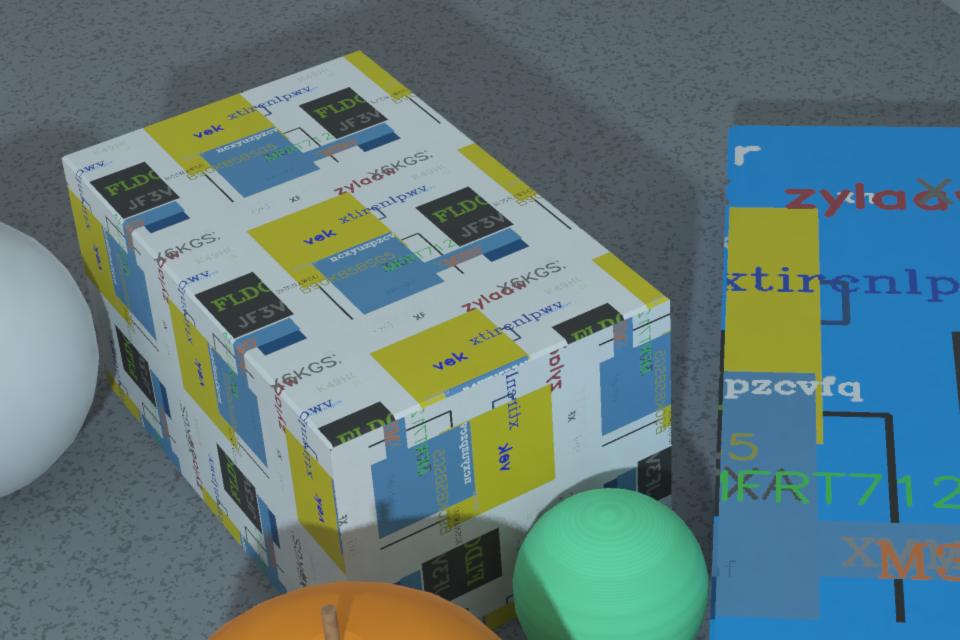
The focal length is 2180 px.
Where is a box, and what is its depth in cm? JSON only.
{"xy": [367, 334], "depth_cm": 43.7}
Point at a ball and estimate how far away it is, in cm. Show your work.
Location: (610, 571)
Opposite edges: (516, 564), (705, 564)
Size in the image = 705 − 516 = 189 px
Physical size ≈ 3.8 cm
Depth = focal length × physical size ÷ size in the image = 2180 × 3.8 ÷ 189 = 43.8 cm
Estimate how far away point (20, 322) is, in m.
0.471
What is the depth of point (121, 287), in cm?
49.5
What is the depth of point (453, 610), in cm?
38.3
